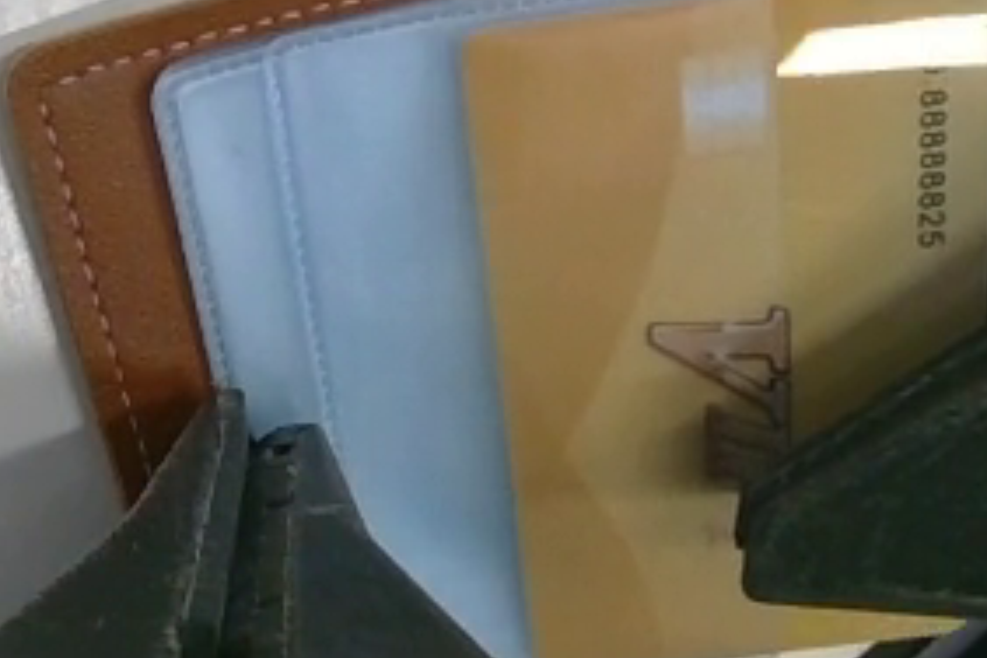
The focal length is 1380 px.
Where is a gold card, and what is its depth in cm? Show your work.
Location: (729, 187)
Opposite edges: (500, 352), (986, 293)
Size in pixels = √((986 - 500)² + (352 - 293)²) = 490 px
Physical size ≈ 5.2 cm
Distance from the camera = focal length · physical size / size in pixels = 1380 · 5.2 / 490 = 14.6 cm
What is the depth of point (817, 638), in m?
0.158
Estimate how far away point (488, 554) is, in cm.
15.8
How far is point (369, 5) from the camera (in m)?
0.139
